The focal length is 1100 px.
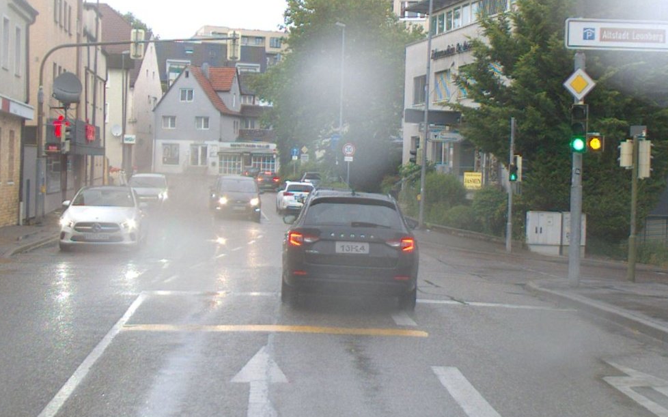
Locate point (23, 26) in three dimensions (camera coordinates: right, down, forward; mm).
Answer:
(-9431, -5261, 33569)

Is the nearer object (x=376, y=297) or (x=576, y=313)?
(x=376, y=297)

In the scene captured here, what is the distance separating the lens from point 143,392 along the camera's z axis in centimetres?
822

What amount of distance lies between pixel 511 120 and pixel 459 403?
3048 cm

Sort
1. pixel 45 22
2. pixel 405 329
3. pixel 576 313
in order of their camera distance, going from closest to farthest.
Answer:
pixel 405 329
pixel 576 313
pixel 45 22

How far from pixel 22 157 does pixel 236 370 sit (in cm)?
2702

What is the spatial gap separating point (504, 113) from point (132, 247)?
652 inches

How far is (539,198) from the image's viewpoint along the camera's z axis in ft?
127

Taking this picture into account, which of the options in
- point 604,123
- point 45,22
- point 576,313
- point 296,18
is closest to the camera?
point 576,313

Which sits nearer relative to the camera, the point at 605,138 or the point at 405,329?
the point at 405,329

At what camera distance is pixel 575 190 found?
3838 cm

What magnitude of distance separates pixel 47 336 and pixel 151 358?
6.33 feet

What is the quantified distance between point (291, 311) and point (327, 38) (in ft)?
186

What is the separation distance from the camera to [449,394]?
8.47 metres

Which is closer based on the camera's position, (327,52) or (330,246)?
(330,246)

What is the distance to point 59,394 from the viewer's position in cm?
807

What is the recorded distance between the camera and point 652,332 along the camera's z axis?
13189 mm

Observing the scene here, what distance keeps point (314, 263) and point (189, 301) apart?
2241 mm

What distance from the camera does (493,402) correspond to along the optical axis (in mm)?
8191

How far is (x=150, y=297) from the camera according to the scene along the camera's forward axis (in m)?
14.9

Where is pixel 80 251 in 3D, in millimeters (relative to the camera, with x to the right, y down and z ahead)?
(-5665, 917, 24733)

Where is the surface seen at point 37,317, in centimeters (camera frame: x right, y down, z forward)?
(-347, 121, 1298)

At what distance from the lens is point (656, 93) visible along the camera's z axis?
3893cm
